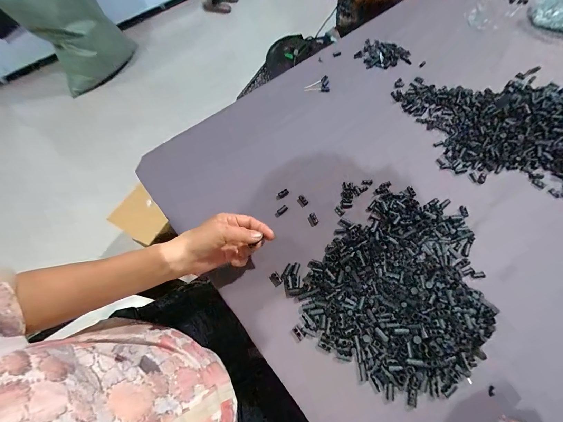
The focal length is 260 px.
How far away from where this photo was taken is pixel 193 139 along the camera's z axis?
51.8 centimetres

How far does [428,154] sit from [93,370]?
1.881 feet

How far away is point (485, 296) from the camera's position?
13.88 inches

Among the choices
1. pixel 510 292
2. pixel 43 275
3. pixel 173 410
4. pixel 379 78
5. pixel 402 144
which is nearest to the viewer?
pixel 173 410

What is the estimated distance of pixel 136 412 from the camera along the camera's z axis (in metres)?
0.260

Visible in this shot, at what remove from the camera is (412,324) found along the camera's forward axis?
32.1 centimetres

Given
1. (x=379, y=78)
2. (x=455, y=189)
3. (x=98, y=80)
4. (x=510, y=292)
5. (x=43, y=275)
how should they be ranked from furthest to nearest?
(x=98, y=80), (x=379, y=78), (x=455, y=189), (x=510, y=292), (x=43, y=275)

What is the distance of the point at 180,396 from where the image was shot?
31.3 centimetres

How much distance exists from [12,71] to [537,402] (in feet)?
8.374

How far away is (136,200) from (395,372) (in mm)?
837

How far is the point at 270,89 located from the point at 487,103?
1.391 ft

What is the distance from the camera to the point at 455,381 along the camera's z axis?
0.307 metres

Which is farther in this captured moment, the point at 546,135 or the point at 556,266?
the point at 546,135

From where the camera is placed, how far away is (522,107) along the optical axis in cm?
45.2

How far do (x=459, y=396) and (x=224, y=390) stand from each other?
0.300m

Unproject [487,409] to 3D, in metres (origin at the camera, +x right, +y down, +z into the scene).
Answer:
(0.238, 0.230, 0.297)

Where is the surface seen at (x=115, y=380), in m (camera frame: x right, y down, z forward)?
(-0.176, 0.180, 0.272)

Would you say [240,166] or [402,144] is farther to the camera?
[240,166]

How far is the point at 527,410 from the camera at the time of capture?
290 mm

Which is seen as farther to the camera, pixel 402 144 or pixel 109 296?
pixel 402 144

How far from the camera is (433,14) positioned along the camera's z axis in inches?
26.77

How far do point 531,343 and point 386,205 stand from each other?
9.72 inches

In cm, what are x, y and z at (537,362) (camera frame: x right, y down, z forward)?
(31.4, 18.6, 31.5)
